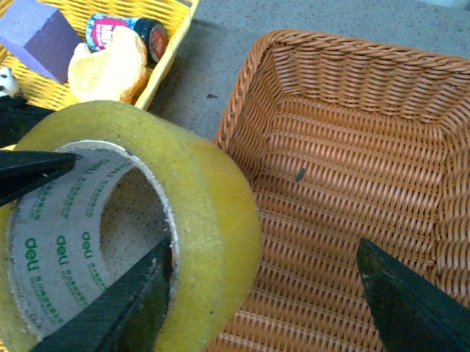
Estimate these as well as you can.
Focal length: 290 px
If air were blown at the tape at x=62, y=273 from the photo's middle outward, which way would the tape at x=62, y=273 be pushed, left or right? left
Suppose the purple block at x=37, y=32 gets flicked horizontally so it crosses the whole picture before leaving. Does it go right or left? right
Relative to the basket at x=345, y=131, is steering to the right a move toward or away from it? toward
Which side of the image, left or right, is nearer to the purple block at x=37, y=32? left
